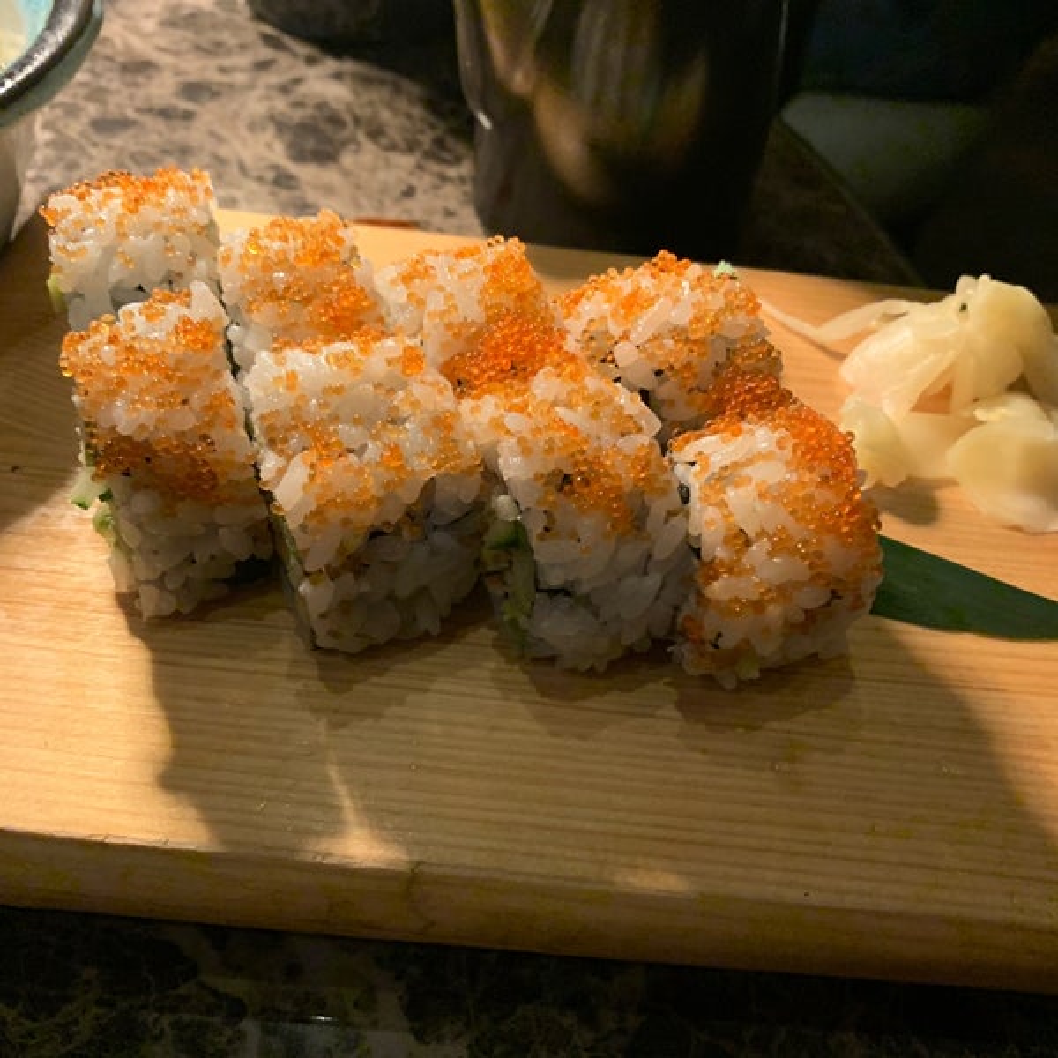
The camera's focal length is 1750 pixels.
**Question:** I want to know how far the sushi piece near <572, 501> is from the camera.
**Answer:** 9.4 inches

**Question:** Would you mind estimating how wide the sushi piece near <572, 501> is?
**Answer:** 1.0 inches

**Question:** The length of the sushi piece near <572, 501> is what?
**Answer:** 2.0 inches

